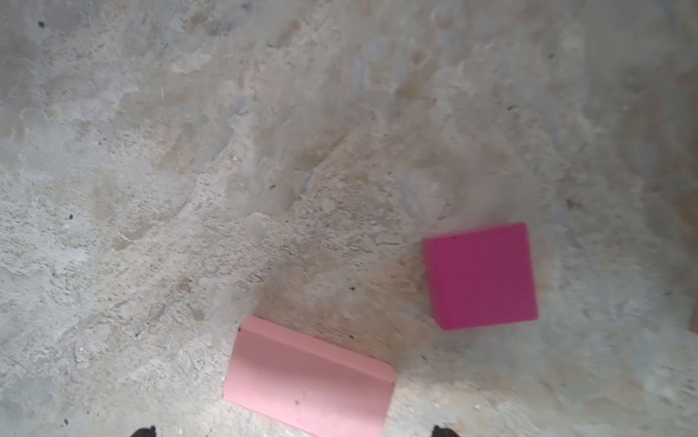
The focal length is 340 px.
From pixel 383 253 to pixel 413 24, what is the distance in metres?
0.08

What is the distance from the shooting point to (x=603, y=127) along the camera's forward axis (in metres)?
0.14

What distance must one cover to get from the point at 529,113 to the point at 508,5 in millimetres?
35

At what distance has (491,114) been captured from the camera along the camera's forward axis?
0.443 feet

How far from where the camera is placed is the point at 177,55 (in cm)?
13.7

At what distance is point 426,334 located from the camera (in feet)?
0.44

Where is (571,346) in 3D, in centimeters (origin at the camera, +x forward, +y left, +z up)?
(13.3, -7.8, -4.4)

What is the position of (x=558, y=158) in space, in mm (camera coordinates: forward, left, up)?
(134, -71, 18)

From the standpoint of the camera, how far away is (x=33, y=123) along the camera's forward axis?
0.450 ft

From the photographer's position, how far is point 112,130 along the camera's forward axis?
5.39 inches

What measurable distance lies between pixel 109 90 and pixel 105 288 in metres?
0.08

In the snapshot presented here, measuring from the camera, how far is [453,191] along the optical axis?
13.5 cm

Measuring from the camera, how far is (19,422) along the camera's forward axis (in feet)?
0.44

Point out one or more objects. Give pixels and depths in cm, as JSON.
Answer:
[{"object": "pink block", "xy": [309, 385], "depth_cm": 12.0}, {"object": "magenta cube", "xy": [479, 274], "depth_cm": 11.9}]

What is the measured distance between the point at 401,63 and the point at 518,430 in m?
0.13
